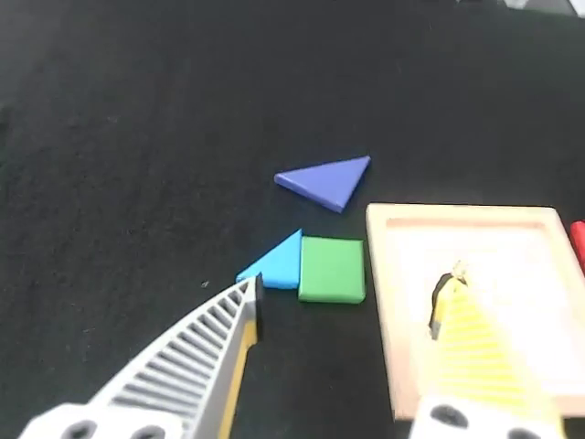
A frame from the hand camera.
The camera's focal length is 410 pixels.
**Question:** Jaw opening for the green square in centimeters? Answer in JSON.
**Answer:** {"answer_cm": 3.4}

